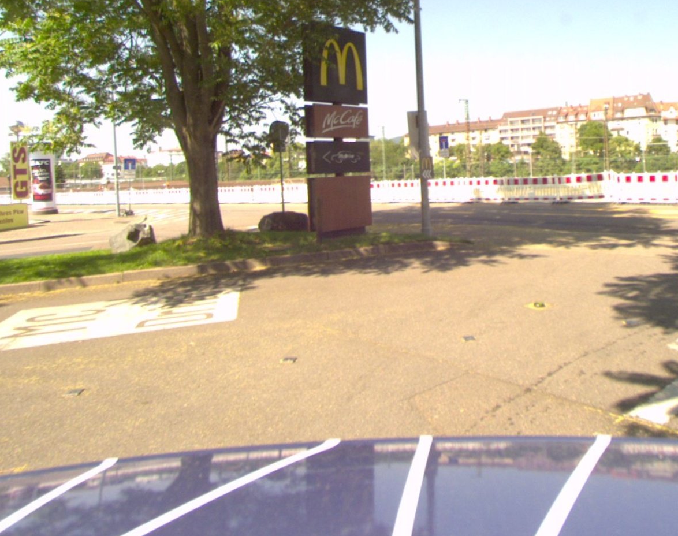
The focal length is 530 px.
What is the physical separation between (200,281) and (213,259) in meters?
1.08

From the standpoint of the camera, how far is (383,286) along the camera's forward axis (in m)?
7.54

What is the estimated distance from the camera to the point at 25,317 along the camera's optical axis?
7514mm

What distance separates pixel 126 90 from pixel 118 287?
6.78 m

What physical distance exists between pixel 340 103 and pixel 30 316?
20.3 feet

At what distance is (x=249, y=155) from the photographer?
11.6 metres

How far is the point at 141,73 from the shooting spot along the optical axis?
10.9 meters

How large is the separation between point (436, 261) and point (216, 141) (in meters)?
4.78

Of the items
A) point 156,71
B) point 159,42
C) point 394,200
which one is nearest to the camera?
point 159,42

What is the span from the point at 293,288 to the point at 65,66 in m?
6.07

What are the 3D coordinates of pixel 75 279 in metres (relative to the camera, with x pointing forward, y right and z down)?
(8.83, -3.83, 0.08)

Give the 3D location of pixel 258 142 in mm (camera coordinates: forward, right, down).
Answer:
(10941, -1572, -2586)

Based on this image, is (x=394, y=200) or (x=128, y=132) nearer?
(x=128, y=132)

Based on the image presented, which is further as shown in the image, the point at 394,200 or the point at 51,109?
the point at 394,200

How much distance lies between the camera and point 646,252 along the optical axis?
8.48 m

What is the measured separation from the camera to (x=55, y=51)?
32.6 feet

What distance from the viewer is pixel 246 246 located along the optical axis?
33.8ft

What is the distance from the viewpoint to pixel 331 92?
33.7ft

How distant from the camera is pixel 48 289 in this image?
838 cm

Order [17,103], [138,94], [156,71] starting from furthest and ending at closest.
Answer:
[138,94] > [17,103] > [156,71]

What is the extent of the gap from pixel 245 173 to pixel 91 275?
3654 millimetres

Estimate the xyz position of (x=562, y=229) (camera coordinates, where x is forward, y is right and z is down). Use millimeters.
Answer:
(13178, 5954, -961)

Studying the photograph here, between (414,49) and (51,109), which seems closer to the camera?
(414,49)
